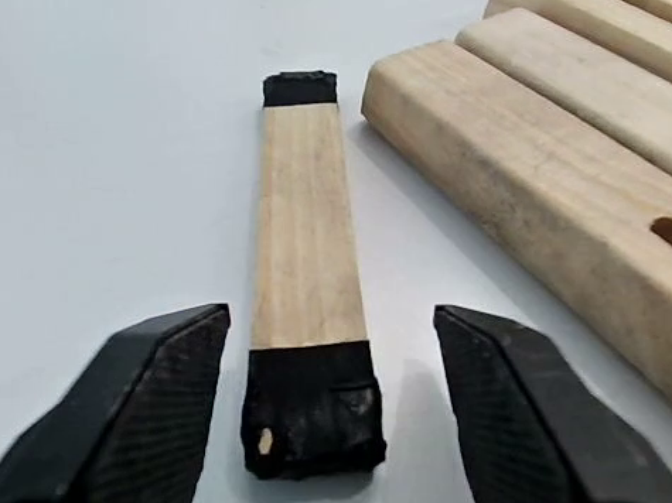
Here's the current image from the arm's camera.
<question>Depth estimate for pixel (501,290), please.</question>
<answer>I'd estimate 11.2 cm.</answer>
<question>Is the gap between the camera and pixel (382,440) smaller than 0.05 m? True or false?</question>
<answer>False</answer>
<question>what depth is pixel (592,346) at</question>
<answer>10.3 cm from the camera.</answer>
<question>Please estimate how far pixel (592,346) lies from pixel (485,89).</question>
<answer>The distance is about 8.1 cm.</answer>
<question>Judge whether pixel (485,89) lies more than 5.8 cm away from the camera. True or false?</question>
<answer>True</answer>
